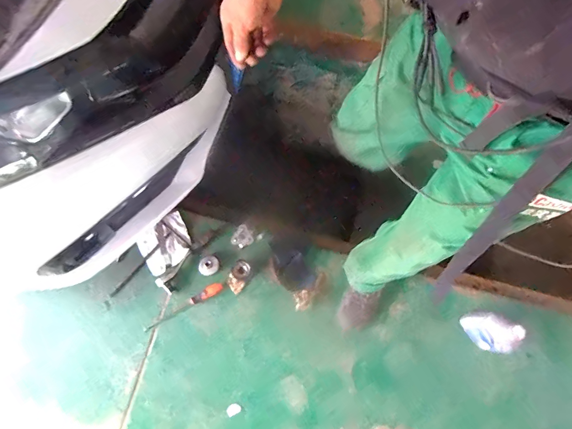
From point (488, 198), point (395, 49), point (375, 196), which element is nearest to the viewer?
point (488, 198)

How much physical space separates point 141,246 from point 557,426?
145.2 centimetres

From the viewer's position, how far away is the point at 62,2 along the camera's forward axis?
578 millimetres

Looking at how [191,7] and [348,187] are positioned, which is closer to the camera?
[191,7]

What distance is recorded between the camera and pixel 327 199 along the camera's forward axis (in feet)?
4.04

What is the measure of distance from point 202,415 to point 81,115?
894 mm

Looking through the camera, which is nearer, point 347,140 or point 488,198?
point 488,198

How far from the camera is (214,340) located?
3.603 feet

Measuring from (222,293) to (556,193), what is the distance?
0.94 metres

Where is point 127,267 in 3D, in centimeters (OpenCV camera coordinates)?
(-52.1, 17.4, 114.1)

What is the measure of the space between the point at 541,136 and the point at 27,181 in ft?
2.75

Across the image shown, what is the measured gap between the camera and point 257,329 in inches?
44.13

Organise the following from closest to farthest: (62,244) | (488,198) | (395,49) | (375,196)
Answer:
(488,198) → (395,49) → (62,244) → (375,196)

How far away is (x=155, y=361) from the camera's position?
42.48 inches

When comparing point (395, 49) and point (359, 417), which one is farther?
point (359, 417)

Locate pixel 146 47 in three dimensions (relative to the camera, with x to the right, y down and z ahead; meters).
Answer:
(-0.281, -0.337, 0.701)

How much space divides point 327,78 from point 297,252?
905mm

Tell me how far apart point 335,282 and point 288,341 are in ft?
0.81

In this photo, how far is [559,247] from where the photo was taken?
4.624ft

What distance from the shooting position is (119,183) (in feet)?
2.54

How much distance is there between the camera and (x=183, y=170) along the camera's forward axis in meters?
1.02

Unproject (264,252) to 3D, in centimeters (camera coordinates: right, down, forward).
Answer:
(-7.4, 12.7, 117.6)

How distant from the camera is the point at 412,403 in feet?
3.51
